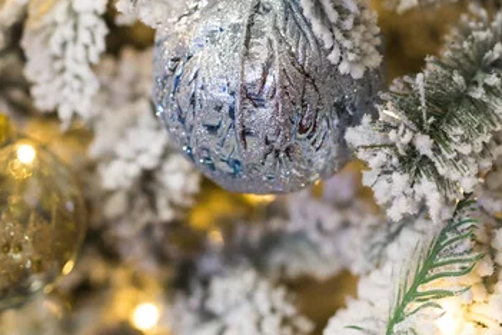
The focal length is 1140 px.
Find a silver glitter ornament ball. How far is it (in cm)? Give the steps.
Pixel: (256, 92)
Edge pixels: (173, 20), (336, 169)
Apparent size = √((336 - 173)² + (169 - 20)²) = 221 px
Real size ≈ 7.1 cm
Depth = focal length × real size / apparent size = 1140 × 7.1 / 221 = 36.6 cm
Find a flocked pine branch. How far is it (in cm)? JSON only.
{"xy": [70, 6], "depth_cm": 40.1}
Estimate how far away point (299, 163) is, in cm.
37.3
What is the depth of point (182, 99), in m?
0.372
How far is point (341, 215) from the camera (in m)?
0.453
